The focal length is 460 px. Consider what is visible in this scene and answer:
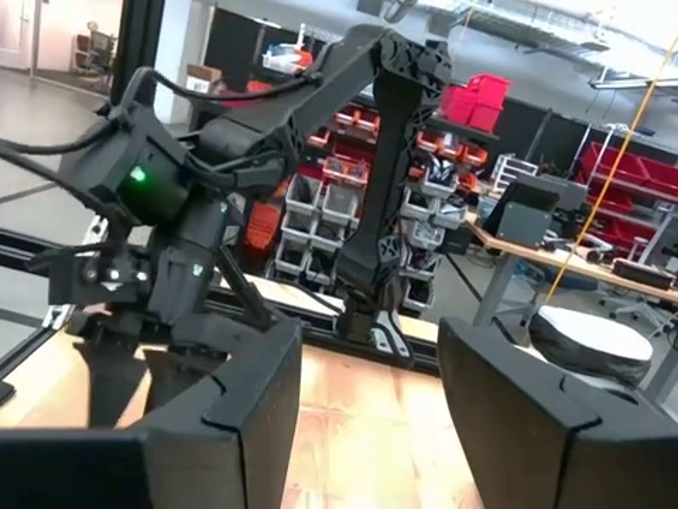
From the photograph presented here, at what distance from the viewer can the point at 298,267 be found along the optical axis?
2.400 meters

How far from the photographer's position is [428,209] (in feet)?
7.177

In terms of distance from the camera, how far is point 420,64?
19.03 inches

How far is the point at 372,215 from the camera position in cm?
59.2

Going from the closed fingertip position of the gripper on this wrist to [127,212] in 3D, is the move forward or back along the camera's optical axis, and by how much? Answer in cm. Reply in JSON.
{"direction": "forward", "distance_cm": 19.6}

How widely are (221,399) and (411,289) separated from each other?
2355 millimetres

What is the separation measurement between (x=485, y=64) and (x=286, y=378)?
16.267 ft

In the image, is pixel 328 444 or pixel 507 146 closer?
pixel 328 444

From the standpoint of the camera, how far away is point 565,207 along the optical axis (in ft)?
7.818

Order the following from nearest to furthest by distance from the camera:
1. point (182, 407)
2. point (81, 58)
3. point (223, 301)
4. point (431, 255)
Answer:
point (182, 407)
point (223, 301)
point (431, 255)
point (81, 58)

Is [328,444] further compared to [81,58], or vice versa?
[81,58]

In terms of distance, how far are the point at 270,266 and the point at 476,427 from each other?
238.6 cm

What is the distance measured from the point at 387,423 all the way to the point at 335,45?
42.2 centimetres

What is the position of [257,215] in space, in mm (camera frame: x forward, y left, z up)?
(2598, 465, 222)

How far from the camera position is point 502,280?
2.477 metres

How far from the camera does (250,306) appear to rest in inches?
25.29

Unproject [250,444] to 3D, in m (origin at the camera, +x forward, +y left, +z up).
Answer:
(0.063, 0.012, -0.026)

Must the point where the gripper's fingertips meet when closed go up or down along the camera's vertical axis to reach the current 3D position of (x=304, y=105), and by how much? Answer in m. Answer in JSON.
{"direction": "up", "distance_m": 0.147}

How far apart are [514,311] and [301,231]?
5.118ft

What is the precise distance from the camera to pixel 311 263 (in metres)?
2.404

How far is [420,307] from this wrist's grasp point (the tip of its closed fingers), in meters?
2.292

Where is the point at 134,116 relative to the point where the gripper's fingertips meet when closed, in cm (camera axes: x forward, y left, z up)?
(19.0, 14.3, 11.0)

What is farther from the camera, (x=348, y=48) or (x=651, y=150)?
(x=651, y=150)

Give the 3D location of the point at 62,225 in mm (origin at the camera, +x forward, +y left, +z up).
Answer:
(2577, 1598, 168)

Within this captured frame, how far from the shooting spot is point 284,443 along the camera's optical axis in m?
0.085

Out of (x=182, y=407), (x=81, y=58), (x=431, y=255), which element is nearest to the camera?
(x=182, y=407)

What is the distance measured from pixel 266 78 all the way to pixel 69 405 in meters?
2.282
